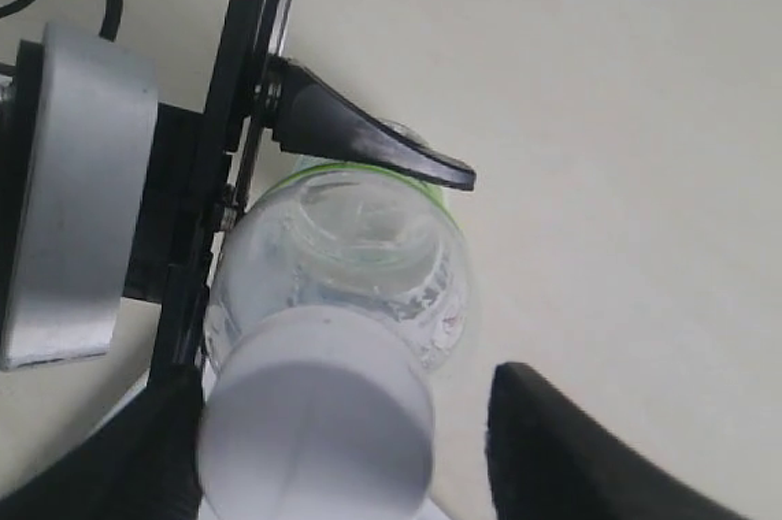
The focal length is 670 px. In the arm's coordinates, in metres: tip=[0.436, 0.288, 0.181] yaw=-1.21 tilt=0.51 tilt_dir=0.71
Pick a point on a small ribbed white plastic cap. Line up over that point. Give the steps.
Small ribbed white plastic cap: pixel (318, 450)
Going straight down, the gripper lands at: (350, 413)
Error right in the image ≈ 0.000 m
Error up in the image ≈ -0.001 m
Image right, in the arm's axes = (cos(yaw), sin(yaw)) = (cos(-1.21), sin(-1.21)) = (0.353, -0.936)
Image up, in the arm's axes = (-sin(yaw), cos(yaw)) = (0.936, 0.353)
Move = error right × image right + error up × image up = 0.000 × (0.353, -0.936) + (-0.001) × (0.936, 0.353) = (-0.001, 0.000) m
New position = tip + move = (0.436, 0.288) + (-0.001, 0.000) = (0.435, 0.288) m
Length of the move = √((-0.001)² + 0.000²) = 0.001 m
Already lined up (within 0.02 m)? 0.001 < 0.02, so yes
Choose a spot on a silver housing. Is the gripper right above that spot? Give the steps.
Silver housing: pixel (63, 199)
Going straight down, the gripper lands at: (350, 413)
Error right in the image ≈ -0.054 m
Error up in the image ≈ 0.038 m
Image right, in the arm's axes = (cos(yaw), sin(yaw)) = (cos(-1.21), sin(-1.21)) = (0.353, -0.936)
Image up, in the arm's axes = (-sin(yaw), cos(yaw)) = (0.936, 0.353)
Move = error right × image right + error up × image up = -0.054 × (0.353, -0.936) + 0.038 × (0.936, 0.353) = (0.017, 0.064) m
New position = tip + move = (0.436, 0.288) + (0.017, 0.064) = (0.453, 0.352) m
Length of the move = √(0.017² + 0.064²) = 0.066 m
Lined up (within 0.02 m)? 0.066 ≥ 0.02, so no
